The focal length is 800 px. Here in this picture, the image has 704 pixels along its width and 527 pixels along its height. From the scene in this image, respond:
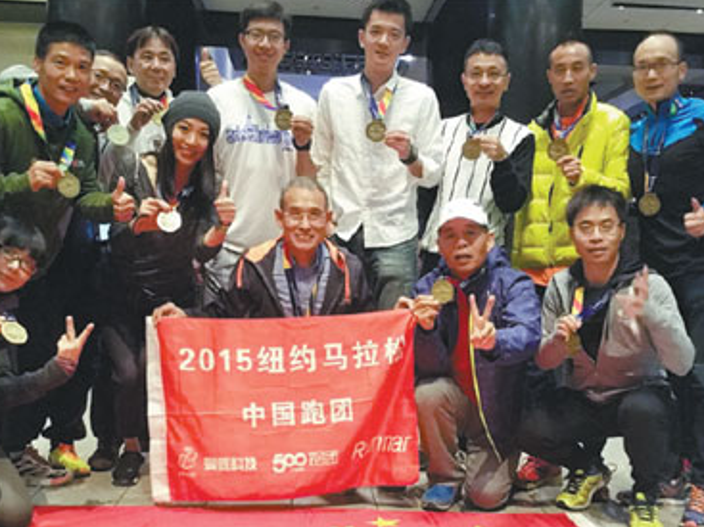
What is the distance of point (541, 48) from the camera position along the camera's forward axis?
20.0 ft

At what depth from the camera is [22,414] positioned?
4067 mm

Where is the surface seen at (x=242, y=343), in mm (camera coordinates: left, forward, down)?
(505, 3678, 372)

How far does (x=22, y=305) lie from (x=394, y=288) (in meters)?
1.86

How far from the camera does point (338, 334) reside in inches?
146

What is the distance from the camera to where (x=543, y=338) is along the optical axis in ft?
12.1

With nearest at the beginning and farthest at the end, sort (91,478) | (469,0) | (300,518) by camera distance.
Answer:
(300,518) → (91,478) → (469,0)

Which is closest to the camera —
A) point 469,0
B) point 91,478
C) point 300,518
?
point 300,518

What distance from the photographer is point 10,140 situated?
3631 millimetres

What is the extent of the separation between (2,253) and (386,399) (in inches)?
71.1

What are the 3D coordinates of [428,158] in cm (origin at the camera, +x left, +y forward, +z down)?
(-40, 415, -55)

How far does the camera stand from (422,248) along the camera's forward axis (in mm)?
4330

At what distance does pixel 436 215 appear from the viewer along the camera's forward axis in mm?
4249

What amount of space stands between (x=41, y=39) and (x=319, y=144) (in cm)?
144

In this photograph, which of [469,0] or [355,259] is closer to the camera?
[355,259]

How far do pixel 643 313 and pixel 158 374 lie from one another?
218 cm

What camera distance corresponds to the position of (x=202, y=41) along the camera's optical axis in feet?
37.6

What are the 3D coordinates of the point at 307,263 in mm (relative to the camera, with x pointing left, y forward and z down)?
(214, 3868, 0)

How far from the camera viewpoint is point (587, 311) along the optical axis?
11.9ft

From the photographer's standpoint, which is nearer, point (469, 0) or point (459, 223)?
point (459, 223)

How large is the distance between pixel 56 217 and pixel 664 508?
3.23m

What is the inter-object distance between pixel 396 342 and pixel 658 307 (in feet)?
3.81

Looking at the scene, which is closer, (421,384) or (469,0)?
(421,384)
